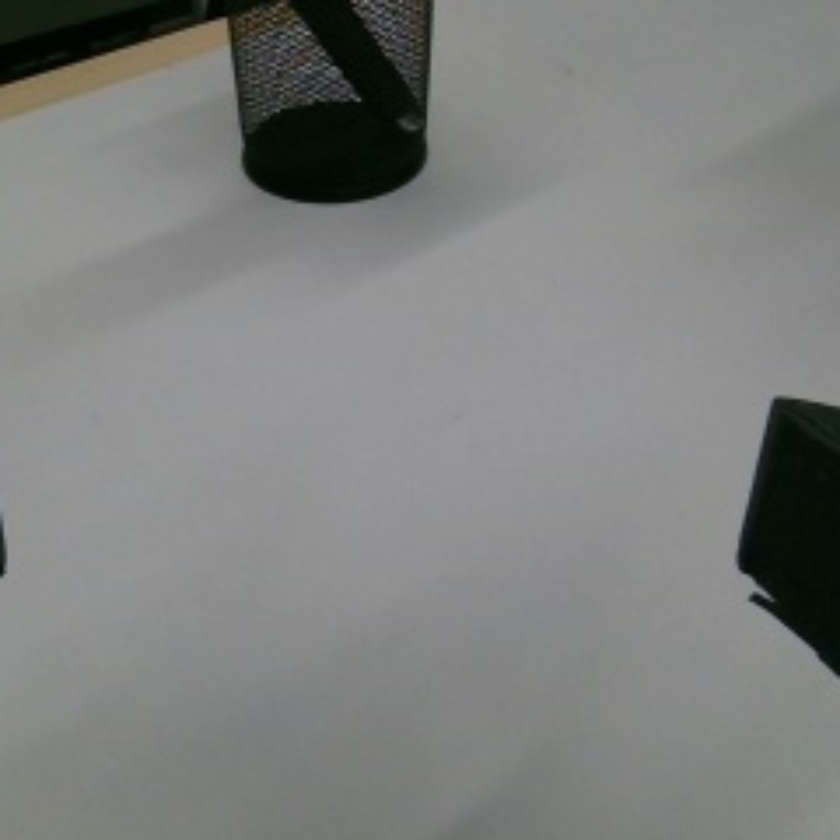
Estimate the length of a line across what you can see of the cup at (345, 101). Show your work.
Physical span ≈ 7.5 cm
Edges: (239, 101), (425, 101)
Span in the image = 425 - 239 = 186 px
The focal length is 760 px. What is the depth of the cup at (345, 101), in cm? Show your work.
Depth = focal length * physical span / span in the image = 760 * 7.5 / 186 = 30.6 cm
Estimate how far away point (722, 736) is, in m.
0.16
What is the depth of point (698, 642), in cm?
17.8
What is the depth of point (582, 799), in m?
0.16
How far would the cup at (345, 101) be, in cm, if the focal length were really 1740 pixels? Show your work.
Depth = focal length * physical span / span in the image = 1740 * 7.5 / 186 = 70.2 cm
